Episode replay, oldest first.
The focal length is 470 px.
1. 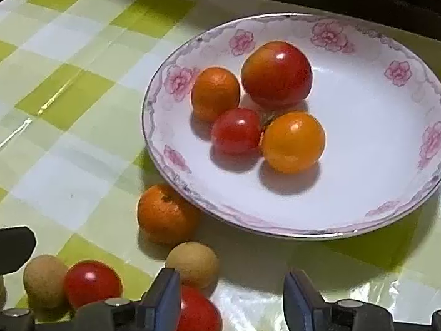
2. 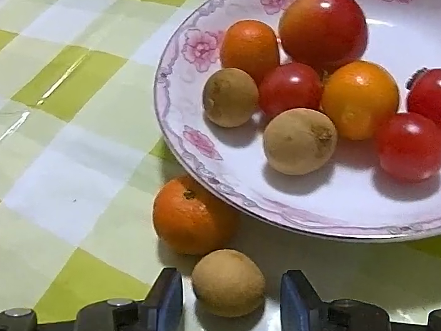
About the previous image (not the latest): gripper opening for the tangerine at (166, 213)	0.03 metres
